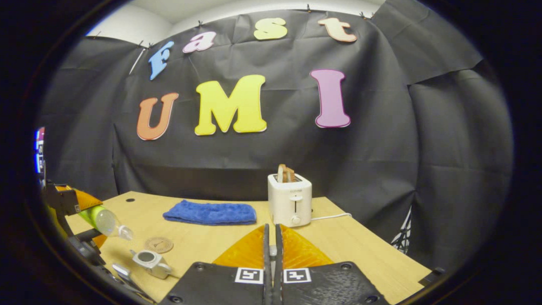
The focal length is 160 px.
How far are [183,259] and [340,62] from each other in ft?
3.212

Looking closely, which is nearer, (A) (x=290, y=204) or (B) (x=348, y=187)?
(A) (x=290, y=204)

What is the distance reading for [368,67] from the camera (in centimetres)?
52.8

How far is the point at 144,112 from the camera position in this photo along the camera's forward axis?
0.739 m

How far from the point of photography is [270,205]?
528 mm

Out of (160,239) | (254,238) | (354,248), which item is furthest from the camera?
(160,239)

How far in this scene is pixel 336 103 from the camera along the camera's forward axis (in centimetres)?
59.0

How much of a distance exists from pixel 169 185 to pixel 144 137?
35.7 centimetres

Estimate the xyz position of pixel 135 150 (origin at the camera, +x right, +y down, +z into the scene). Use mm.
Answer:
(-809, -15, 715)

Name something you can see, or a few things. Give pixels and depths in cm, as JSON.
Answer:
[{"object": "wooden worktop", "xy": [352, 243], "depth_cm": 30.6}]

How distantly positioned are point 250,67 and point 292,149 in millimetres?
510

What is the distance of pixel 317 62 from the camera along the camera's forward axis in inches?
24.74

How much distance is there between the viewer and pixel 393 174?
497mm

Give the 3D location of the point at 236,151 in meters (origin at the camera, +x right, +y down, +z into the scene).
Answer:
(-0.150, -0.004, 0.685)

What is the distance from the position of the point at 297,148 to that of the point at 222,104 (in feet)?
1.360

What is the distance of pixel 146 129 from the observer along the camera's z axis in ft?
2.377

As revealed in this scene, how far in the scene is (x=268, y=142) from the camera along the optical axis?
67.0 cm

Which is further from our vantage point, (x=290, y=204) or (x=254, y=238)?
(x=290, y=204)
